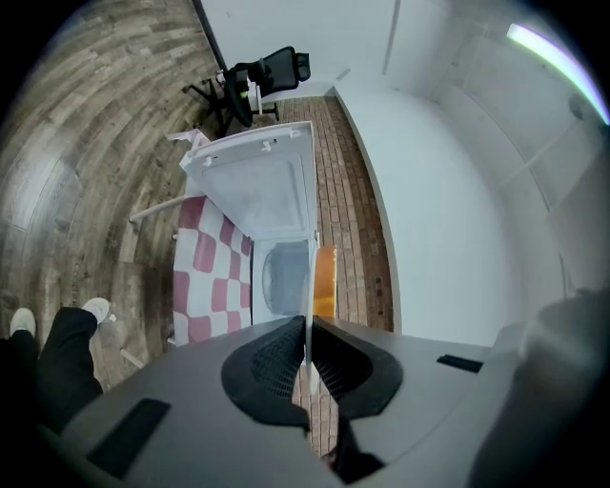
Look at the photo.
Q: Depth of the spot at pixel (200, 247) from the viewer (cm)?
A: Around 27.3 centimeters
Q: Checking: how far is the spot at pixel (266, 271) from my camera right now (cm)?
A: Around 54.8 centimeters
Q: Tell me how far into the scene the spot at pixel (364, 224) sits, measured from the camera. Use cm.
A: Around 89.4 centimeters
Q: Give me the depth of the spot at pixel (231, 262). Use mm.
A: Around 394 millimeters
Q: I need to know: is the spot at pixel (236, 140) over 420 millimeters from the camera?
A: Nope
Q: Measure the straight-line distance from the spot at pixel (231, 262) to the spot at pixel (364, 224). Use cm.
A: Around 80.5 centimeters
